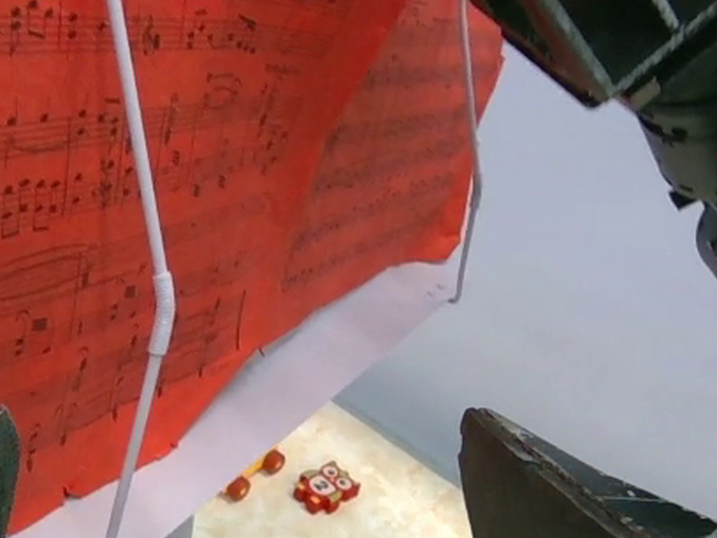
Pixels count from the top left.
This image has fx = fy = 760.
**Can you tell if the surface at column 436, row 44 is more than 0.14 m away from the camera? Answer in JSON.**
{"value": true}

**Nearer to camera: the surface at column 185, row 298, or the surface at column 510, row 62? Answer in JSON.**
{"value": "surface at column 185, row 298"}

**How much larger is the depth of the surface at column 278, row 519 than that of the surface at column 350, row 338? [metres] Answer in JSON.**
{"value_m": 0.478}

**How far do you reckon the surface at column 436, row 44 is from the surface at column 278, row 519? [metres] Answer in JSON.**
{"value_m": 0.632}

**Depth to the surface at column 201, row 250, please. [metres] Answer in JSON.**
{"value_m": 0.230}

